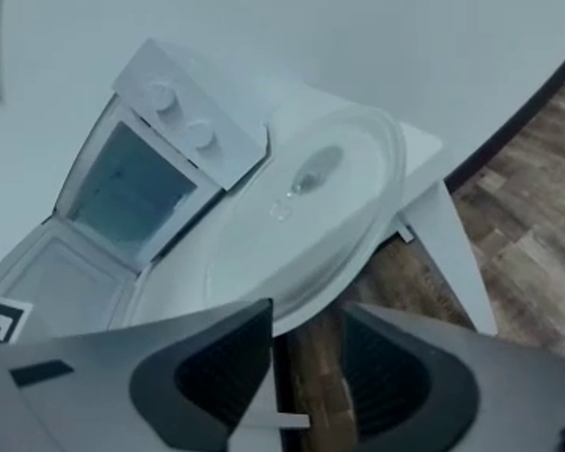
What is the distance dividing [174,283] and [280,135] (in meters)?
0.317

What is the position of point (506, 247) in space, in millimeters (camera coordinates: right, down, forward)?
(799, 110, 646)

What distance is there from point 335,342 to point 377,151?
985mm

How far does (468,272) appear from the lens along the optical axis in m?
0.286

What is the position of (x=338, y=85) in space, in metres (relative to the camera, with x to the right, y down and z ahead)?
(0.160, -0.410, 0.597)

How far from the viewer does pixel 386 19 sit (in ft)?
1.561

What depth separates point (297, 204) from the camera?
9.06 inches

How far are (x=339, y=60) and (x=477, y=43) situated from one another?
1.800 feet

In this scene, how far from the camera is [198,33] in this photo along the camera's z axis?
0.480 metres

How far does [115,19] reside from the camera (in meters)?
0.423

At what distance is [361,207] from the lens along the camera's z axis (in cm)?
16.6

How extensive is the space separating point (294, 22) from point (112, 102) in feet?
1.619

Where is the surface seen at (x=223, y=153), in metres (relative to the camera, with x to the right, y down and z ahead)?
(-0.091, -0.108, 0.341)

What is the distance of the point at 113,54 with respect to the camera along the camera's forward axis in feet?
1.580

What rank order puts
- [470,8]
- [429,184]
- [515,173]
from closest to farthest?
[429,184], [470,8], [515,173]

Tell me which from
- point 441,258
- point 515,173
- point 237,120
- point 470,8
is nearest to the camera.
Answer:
point 441,258

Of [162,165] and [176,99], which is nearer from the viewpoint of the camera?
[176,99]

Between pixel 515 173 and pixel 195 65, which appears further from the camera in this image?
pixel 515 173

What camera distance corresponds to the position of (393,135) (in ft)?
0.560

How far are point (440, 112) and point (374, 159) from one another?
0.767 m

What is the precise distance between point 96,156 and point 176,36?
399mm

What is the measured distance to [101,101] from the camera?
55.6cm

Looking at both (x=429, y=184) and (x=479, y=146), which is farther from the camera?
(x=479, y=146)
